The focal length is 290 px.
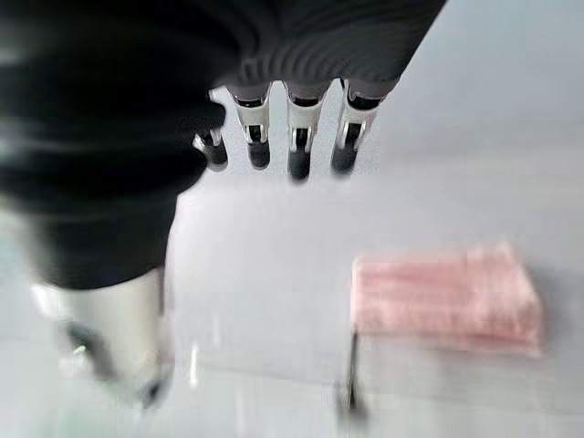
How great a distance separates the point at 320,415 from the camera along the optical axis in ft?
1.92

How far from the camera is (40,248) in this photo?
0.258 feet

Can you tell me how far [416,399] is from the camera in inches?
22.05

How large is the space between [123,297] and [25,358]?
114.1 centimetres

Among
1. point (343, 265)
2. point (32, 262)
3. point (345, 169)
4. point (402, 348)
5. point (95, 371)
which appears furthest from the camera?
point (343, 265)

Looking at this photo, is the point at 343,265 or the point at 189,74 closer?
the point at 189,74

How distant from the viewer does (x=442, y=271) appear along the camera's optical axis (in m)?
0.68

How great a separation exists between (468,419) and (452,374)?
3.14 inches

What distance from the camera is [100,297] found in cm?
17.9

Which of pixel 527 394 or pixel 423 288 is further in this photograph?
pixel 423 288

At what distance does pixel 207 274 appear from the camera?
1021 millimetres

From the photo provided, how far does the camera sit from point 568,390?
19.49 inches

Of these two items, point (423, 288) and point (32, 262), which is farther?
point (423, 288)

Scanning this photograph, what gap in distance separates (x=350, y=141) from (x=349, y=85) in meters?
0.08

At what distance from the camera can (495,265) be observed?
64.2 cm

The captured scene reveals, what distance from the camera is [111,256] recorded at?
0.09 metres

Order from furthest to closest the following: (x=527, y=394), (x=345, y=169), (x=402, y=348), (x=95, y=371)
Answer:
(x=402, y=348) → (x=527, y=394) → (x=95, y=371) → (x=345, y=169)

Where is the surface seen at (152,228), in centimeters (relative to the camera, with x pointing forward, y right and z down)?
(8.8, -3.8, -0.1)

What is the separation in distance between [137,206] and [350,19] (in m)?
0.06

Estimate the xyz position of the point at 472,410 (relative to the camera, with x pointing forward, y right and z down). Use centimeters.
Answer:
(52.0, 34.8, 31.9)

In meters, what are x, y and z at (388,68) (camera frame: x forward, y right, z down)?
(0.072, 0.027, -0.041)

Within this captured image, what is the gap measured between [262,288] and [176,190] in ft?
2.77

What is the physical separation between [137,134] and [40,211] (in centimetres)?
2.8
